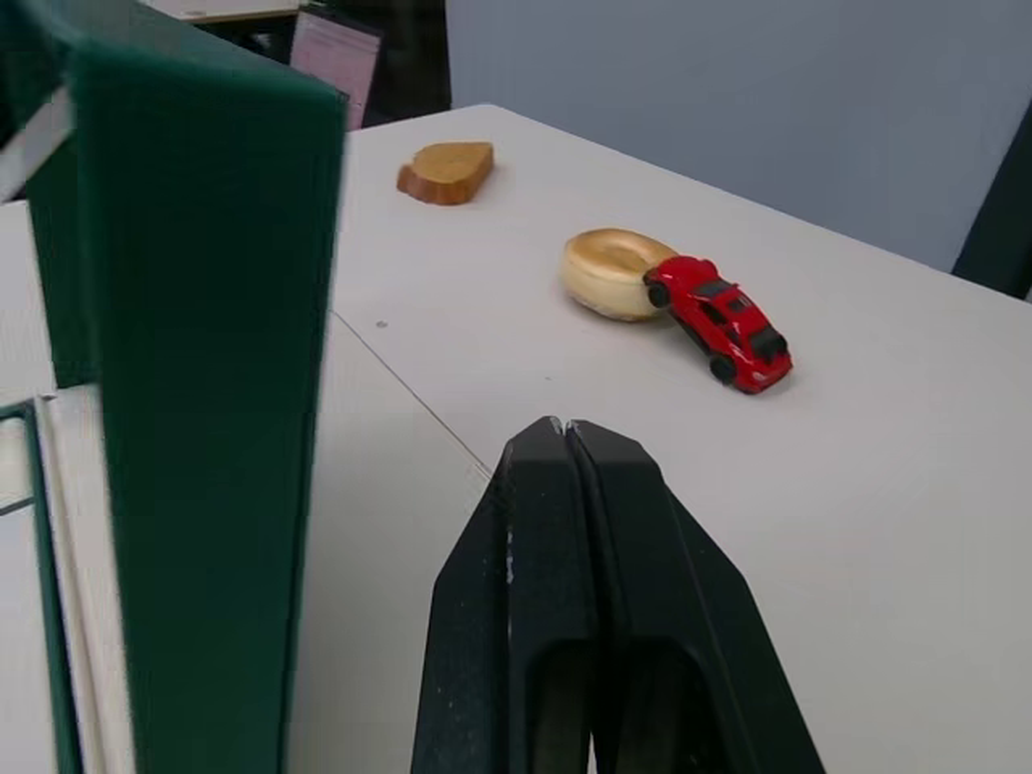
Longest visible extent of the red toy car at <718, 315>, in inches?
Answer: Tip to tip, the red toy car at <718, 315> measures about 3.5 in.
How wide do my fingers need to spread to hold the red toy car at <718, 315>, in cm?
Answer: To fit around the red toy car at <718, 315>, the fingers should spread 3.5 cm.
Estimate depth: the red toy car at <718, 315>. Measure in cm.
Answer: The red toy car at <718, 315> is at a depth of 34.1 cm.
